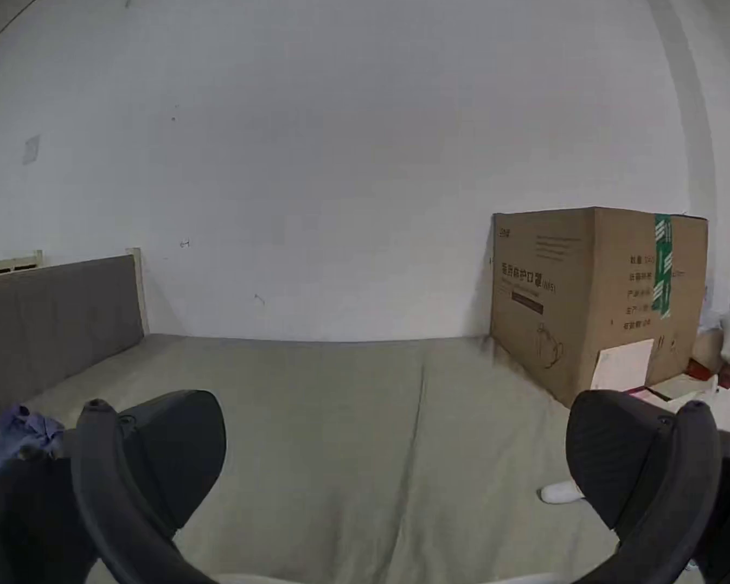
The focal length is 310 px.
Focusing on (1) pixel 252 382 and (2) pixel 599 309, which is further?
(1) pixel 252 382

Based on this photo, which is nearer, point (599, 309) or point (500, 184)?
point (599, 309)

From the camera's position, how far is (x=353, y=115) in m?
1.03

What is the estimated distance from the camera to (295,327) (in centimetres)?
120.5

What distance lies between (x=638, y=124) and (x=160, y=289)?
2.42m

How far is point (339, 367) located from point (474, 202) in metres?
0.78

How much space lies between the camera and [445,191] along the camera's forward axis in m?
1.09

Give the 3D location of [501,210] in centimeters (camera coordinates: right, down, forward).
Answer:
(54.0, -31.6, 110.3)

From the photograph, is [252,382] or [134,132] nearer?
[252,382]

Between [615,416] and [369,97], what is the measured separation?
4.040ft

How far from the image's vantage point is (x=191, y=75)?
98.4 centimetres

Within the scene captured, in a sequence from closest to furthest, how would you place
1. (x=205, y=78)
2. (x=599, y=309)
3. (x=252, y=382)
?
1. (x=599, y=309)
2. (x=252, y=382)
3. (x=205, y=78)

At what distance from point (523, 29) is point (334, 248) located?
131.2 centimetres

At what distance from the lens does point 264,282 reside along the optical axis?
1.17 m

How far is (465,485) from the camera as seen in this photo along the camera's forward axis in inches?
18.02

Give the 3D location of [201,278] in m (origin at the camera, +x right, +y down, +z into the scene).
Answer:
(-0.678, -0.037, 1.170)

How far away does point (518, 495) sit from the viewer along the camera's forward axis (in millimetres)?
409

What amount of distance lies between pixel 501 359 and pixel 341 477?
690 mm

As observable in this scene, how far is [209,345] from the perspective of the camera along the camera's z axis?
111.7cm

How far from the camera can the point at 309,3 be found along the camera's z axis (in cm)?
91.2

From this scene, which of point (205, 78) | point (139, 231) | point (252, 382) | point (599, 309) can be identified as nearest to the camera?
point (599, 309)

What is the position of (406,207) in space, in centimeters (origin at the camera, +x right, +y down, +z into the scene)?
(15.3, -31.4, 111.0)

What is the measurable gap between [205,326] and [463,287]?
1078 mm
